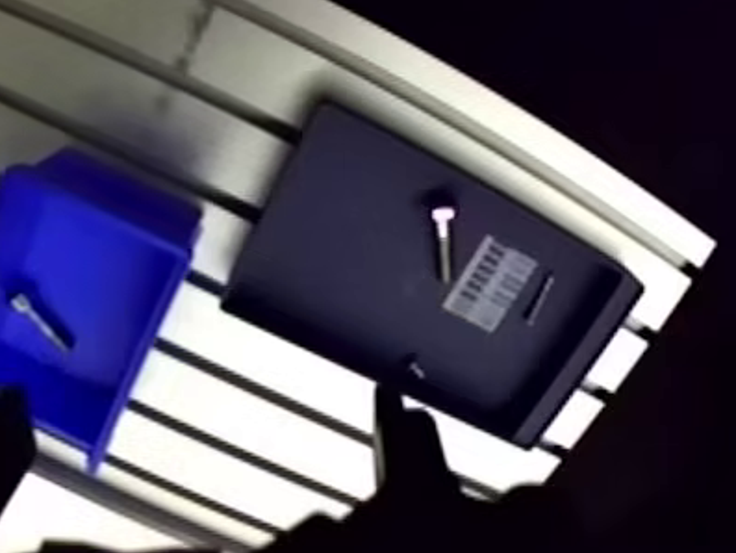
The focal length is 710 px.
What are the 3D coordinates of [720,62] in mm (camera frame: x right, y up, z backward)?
(725, 446, -1285)

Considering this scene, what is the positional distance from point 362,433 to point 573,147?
0.22 meters

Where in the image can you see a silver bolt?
[442,240]

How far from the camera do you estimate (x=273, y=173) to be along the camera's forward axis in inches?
15.18

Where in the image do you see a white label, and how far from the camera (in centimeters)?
[497,282], 40.8 centimeters

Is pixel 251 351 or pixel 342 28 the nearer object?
pixel 342 28

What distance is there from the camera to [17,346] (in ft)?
1.35

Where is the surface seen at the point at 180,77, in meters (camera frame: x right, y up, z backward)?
(-0.101, 0.110, -0.370)

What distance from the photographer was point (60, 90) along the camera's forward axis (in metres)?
0.36

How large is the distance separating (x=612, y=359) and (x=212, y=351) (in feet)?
0.83

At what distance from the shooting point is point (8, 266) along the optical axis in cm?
36.1

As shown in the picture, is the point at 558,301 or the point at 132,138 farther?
the point at 558,301

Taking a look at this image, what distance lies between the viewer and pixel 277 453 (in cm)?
45.2

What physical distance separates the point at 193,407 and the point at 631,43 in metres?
1.17

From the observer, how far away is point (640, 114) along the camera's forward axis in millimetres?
1325

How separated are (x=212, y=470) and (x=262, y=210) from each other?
189 mm

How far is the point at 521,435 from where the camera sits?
16.74 inches

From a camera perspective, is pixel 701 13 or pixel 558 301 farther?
pixel 701 13

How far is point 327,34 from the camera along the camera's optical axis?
0.36 metres
